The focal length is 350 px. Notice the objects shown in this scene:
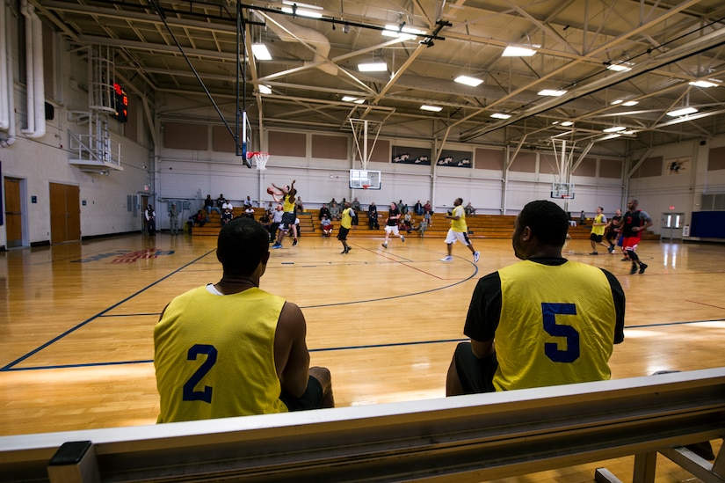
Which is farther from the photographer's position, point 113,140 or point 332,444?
point 113,140

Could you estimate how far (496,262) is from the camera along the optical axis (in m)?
9.99

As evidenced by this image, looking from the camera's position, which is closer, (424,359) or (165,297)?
(424,359)

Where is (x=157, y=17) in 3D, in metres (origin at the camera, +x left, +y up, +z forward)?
(6.48, 7.10, 10.97)

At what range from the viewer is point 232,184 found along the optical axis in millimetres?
21328

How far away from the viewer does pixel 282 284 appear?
6277 millimetres

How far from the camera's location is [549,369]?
1438 millimetres

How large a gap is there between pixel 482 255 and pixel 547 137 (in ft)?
52.6

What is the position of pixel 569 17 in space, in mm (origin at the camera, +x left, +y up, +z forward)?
(-6885, 7471, 11547)

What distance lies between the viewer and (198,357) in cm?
122

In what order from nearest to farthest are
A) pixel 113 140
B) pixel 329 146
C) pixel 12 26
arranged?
1. pixel 12 26
2. pixel 113 140
3. pixel 329 146

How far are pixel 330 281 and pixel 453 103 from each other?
45.7 ft

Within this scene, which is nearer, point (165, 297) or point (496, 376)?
point (496, 376)

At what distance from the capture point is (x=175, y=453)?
30.3 inches

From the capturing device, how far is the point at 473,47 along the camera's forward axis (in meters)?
13.8

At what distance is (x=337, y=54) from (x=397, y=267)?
10.4 meters

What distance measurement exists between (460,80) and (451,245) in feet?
26.3

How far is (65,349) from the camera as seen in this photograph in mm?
3303

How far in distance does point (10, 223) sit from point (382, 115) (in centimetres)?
1827

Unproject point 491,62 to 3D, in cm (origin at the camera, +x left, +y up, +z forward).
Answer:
(-562, 780, 1506)

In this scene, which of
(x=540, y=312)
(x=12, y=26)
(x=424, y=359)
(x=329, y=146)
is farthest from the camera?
(x=329, y=146)

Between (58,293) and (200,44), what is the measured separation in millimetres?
13019

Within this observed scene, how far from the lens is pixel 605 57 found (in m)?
13.8
